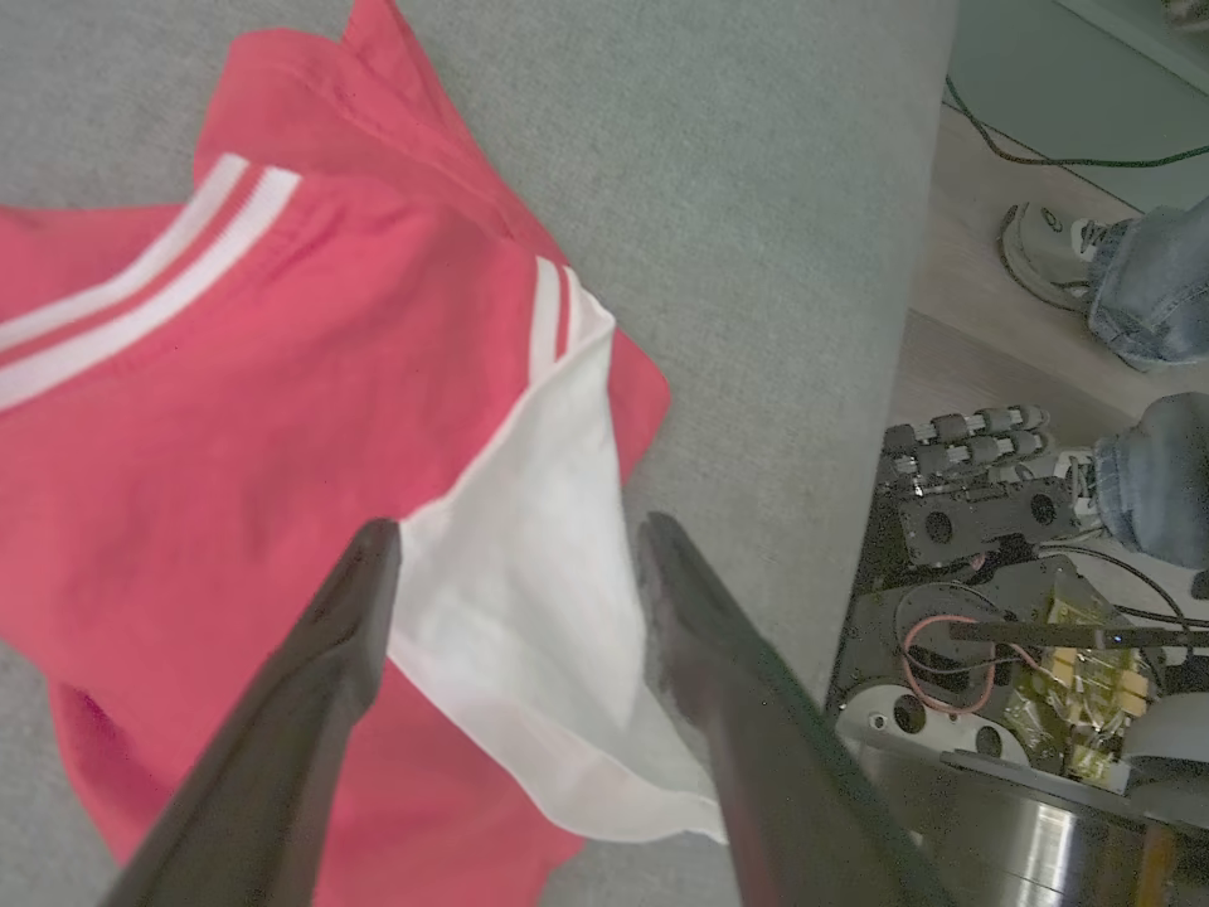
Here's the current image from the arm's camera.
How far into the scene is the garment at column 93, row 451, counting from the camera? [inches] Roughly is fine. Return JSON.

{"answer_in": 6}

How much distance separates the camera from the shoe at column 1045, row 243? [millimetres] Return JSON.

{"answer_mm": 728}

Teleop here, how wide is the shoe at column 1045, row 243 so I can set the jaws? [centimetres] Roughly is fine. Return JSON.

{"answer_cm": 11}

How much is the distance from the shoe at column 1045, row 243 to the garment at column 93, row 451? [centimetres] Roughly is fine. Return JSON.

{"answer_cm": 99}

